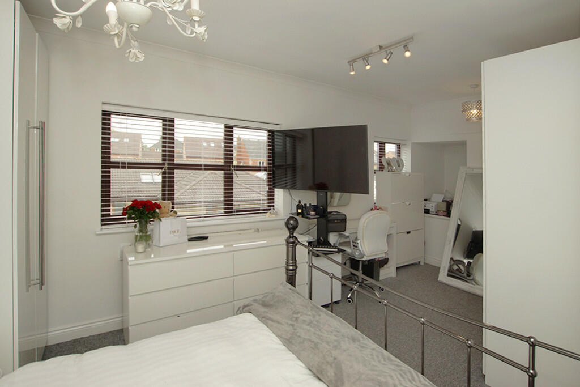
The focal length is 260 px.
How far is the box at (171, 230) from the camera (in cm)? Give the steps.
Endpoints: (152, 232), (187, 232)
Real size ≈ 33.3 cm
Apparent size = 187 − 152 = 35 px
Distance = focal length × real size ÷ apparent size = 260 × 33.3 ÷ 35 = 247.4 cm
